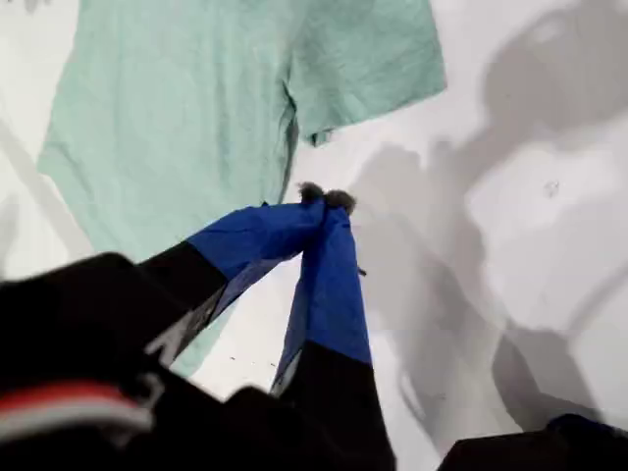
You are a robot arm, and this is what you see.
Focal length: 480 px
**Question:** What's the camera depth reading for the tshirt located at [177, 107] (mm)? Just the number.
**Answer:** 320

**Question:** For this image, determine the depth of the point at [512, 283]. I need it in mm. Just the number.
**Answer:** 224

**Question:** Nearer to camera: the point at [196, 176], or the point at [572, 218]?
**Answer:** point at [572, 218]

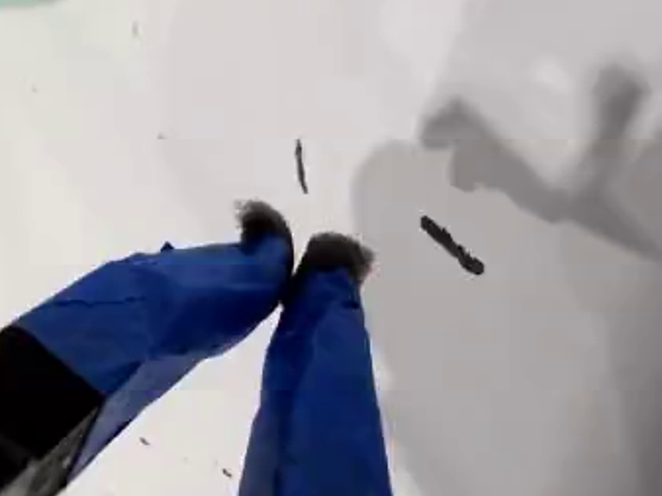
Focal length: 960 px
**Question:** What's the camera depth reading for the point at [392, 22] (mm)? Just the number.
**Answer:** 176

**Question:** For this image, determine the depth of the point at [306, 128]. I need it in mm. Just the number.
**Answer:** 192

